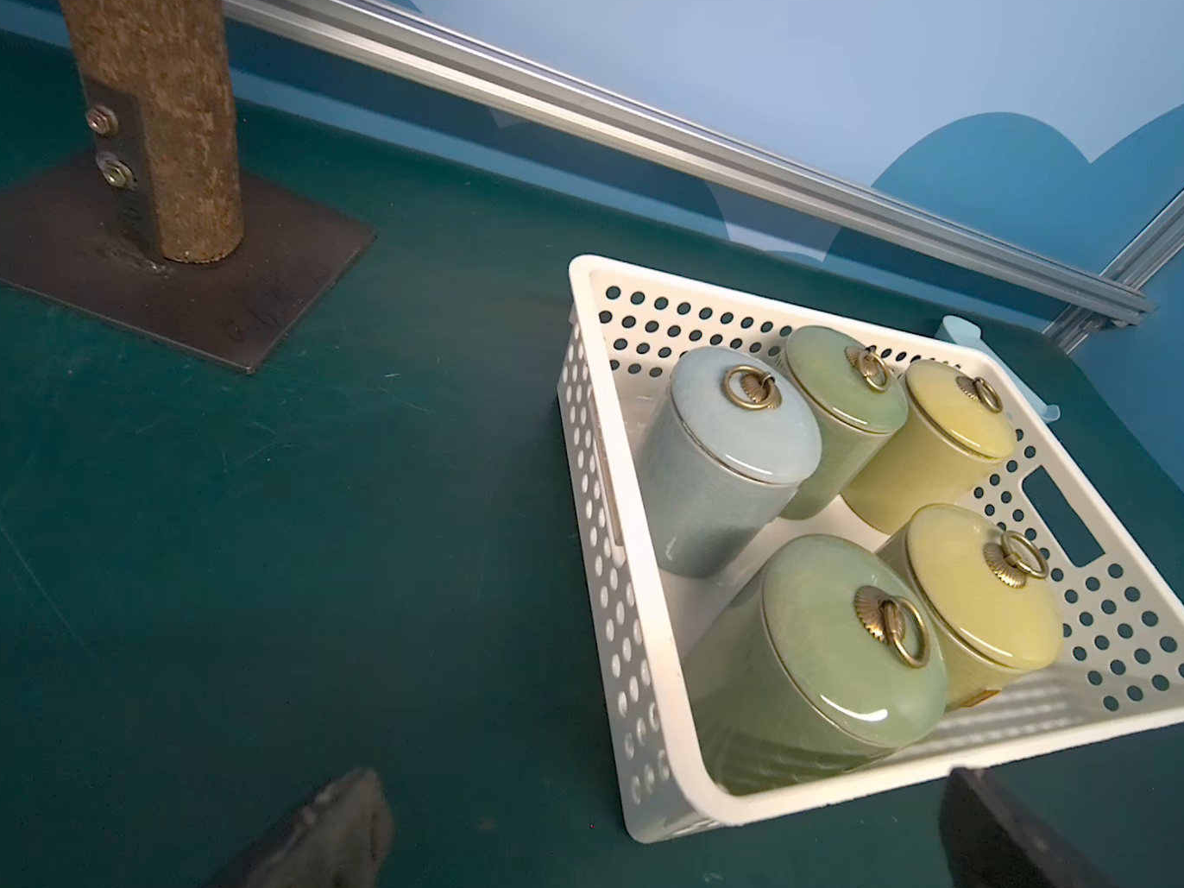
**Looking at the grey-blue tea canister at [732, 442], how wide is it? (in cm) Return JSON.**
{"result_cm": 7.1}

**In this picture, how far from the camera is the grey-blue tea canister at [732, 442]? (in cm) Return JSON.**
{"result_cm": 24.3}

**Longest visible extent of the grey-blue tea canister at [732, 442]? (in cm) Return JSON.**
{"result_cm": 10.5}

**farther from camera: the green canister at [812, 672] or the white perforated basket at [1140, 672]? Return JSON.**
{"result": "white perforated basket"}

